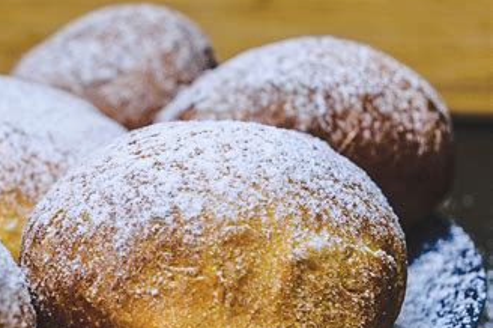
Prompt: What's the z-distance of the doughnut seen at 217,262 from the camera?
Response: About 13.5 inches.

